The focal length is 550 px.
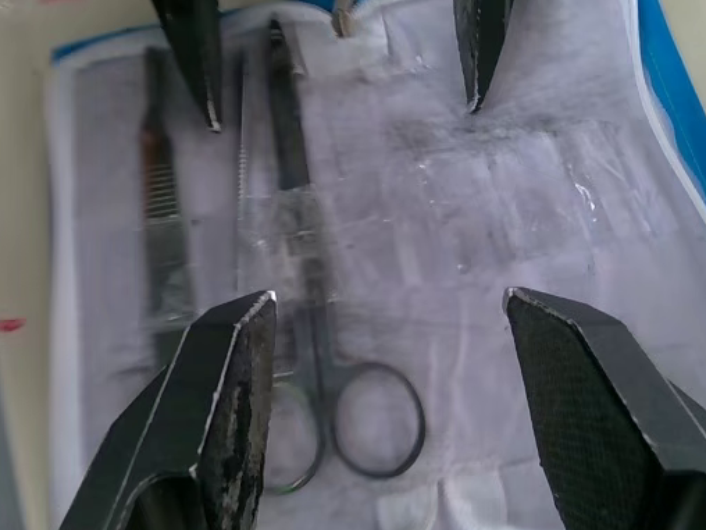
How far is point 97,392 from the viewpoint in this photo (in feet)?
0.42

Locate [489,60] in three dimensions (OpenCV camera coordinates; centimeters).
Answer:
(3.6, -5.4, 14.5)

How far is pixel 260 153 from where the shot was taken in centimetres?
14.5

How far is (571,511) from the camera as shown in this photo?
0.244 ft

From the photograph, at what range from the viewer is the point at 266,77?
15.3 centimetres

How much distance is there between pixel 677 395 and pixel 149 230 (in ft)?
0.40

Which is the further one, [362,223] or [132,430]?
[362,223]

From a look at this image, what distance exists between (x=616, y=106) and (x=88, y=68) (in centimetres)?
15.0

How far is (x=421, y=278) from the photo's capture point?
0.13 metres

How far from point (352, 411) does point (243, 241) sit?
0.05 metres

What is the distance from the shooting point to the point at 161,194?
0.474 feet

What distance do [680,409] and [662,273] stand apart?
0.08 metres

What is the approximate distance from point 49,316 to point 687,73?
182mm

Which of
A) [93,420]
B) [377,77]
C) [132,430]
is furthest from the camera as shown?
[377,77]

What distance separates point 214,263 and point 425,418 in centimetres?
6.3

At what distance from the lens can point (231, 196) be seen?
14.1cm

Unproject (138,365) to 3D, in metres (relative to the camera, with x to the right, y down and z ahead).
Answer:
(-0.053, 0.025, 0.132)

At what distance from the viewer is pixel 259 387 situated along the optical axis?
0.08 meters

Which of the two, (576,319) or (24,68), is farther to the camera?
(24,68)

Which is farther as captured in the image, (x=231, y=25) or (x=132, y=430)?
(x=231, y=25)

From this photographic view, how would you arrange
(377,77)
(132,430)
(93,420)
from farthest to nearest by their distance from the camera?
(377,77) > (93,420) > (132,430)

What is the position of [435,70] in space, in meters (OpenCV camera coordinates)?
(0.023, -0.054, 0.152)

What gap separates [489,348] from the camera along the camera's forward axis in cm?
12.9
